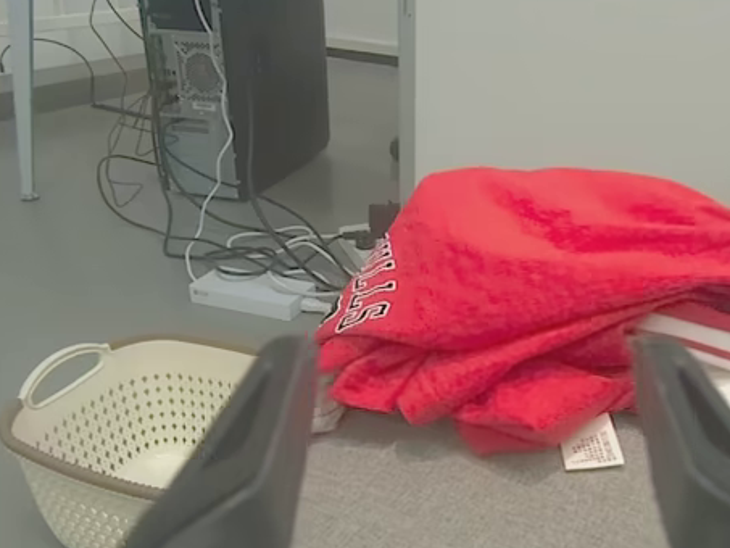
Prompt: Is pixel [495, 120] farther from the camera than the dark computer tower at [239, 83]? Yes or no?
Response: No.

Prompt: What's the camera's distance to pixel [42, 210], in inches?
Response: 62.8

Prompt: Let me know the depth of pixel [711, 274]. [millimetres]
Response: 322

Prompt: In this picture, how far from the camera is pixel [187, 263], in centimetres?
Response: 142.1

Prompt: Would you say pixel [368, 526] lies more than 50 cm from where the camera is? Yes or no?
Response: No.

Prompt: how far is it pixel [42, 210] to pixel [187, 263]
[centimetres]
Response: 36.4

